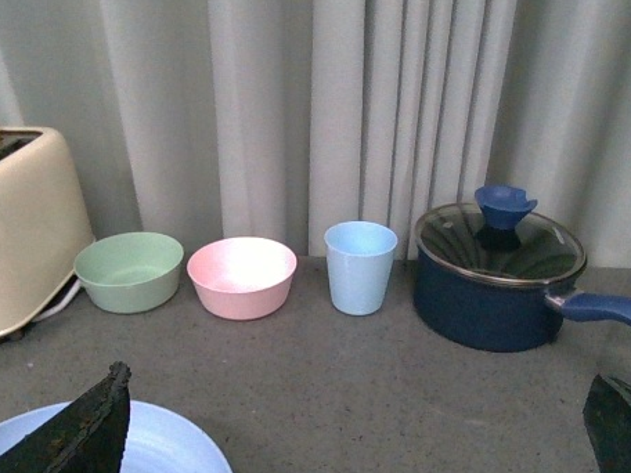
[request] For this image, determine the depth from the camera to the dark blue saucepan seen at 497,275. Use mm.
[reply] 496
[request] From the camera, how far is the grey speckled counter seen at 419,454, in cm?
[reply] 41.6
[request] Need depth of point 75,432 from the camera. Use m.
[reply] 0.078
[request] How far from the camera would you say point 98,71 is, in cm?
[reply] 62.5
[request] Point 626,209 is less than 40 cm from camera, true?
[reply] No.
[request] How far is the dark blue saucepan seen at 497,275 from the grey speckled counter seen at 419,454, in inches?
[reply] 6.9
